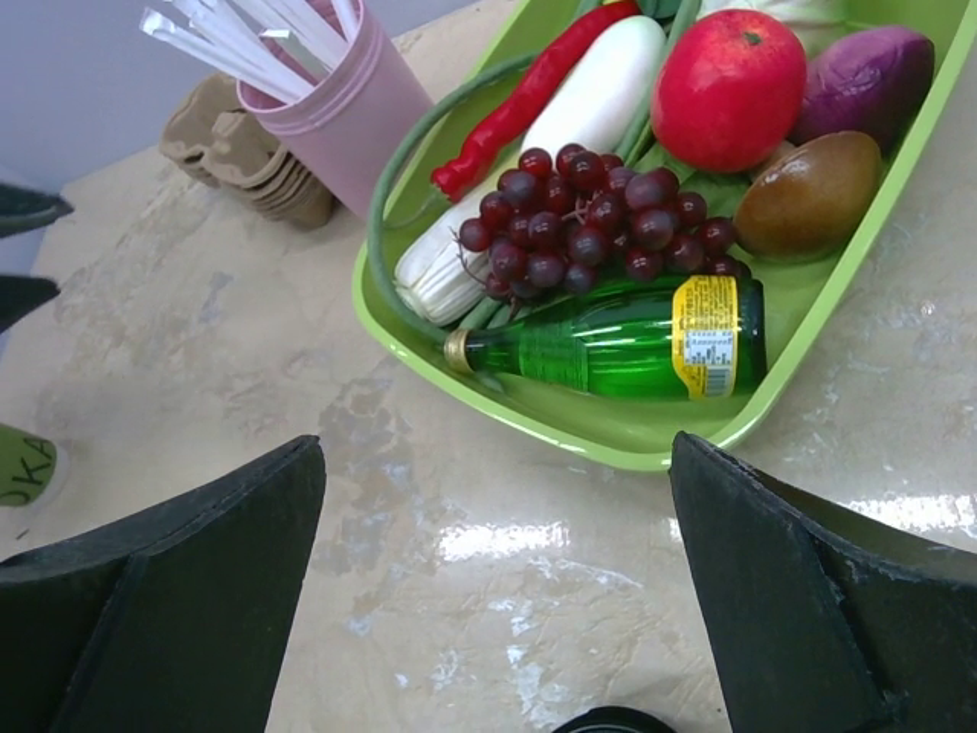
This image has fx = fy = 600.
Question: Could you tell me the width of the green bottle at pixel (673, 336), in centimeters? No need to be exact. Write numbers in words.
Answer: six centimetres

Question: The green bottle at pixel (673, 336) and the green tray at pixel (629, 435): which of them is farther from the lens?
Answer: the green tray

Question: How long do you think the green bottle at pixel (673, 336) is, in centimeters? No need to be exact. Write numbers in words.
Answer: eighteen centimetres

